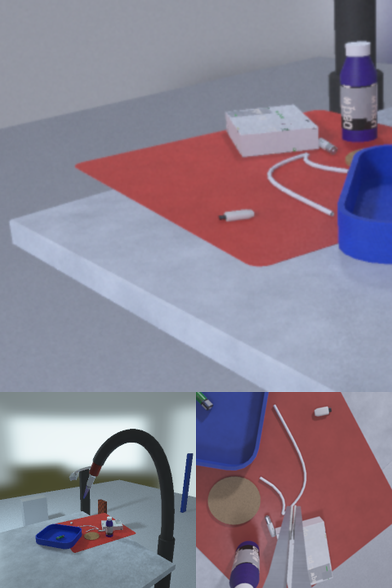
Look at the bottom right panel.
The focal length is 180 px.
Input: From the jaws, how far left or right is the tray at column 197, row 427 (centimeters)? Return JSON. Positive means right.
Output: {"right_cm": -17.1}
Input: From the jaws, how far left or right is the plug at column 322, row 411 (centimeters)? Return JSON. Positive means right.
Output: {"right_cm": 4.4}
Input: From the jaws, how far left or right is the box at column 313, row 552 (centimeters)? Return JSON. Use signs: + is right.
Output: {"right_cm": 2.8}
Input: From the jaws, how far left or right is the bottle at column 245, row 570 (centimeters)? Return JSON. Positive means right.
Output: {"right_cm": -8.1}
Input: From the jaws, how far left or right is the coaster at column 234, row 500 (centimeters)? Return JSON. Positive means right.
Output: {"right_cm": -12.1}
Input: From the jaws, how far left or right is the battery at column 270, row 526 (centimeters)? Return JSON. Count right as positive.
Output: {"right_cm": -5.8}
